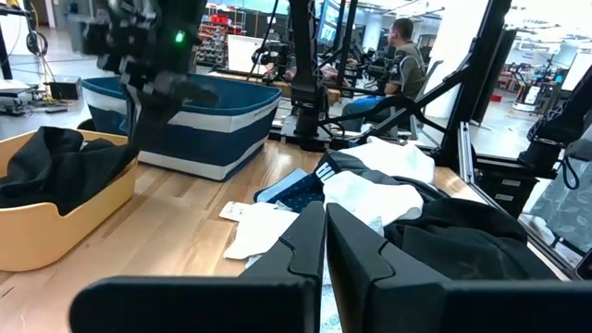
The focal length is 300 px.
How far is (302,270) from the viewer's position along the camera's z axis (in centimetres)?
6.1

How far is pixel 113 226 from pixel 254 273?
0.399 metres

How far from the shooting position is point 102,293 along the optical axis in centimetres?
3.4

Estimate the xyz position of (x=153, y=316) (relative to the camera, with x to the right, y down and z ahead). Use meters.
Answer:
(-0.017, 0.018, 0.035)

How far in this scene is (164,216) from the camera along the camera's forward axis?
414 mm

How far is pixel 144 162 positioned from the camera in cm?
55.6

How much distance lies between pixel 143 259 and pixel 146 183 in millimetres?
189

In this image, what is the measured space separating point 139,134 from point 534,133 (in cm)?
91.8

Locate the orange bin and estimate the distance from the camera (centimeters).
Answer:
[83, 222], 33.7 centimeters

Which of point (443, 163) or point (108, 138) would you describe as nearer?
point (108, 138)

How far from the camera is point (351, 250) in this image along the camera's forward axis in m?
0.072

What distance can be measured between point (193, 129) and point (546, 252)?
0.584 metres

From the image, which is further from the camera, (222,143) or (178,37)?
(222,143)

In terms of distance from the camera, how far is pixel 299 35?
610 millimetres

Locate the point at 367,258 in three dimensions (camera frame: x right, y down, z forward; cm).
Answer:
(1.5, 2.0, 6.6)

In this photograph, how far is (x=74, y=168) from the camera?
1.133 feet

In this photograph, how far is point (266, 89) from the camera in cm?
70.7

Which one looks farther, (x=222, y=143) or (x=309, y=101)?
(x=309, y=101)
